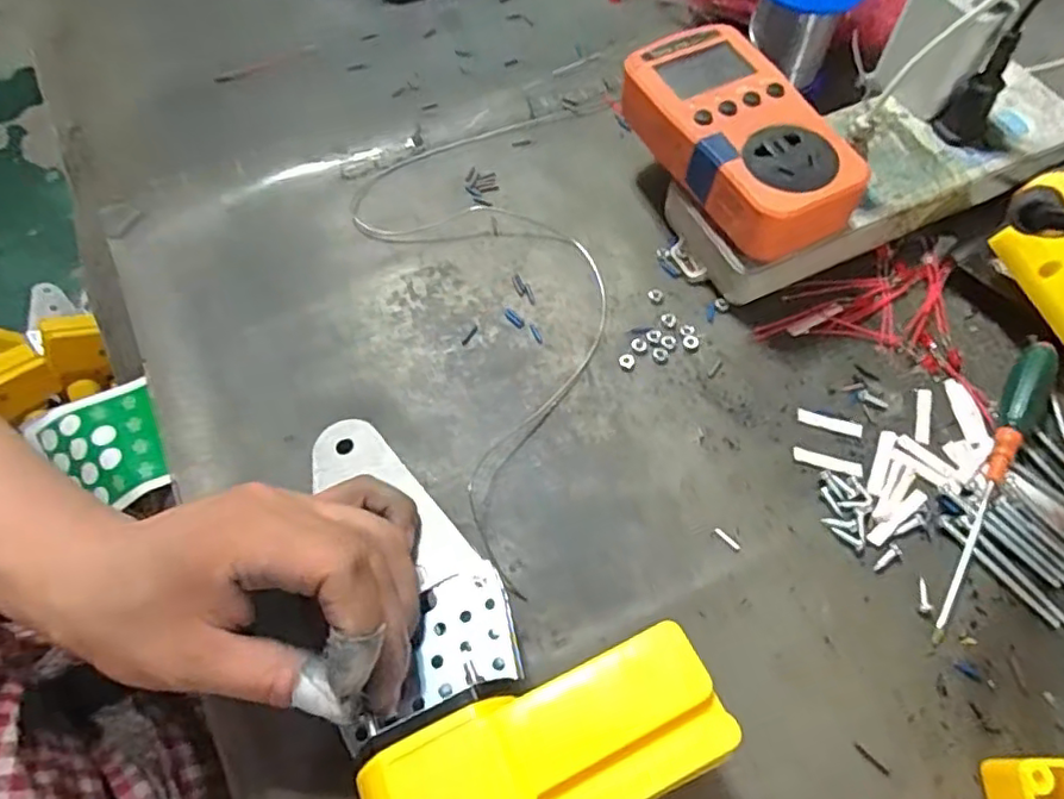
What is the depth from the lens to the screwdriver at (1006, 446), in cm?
28.7
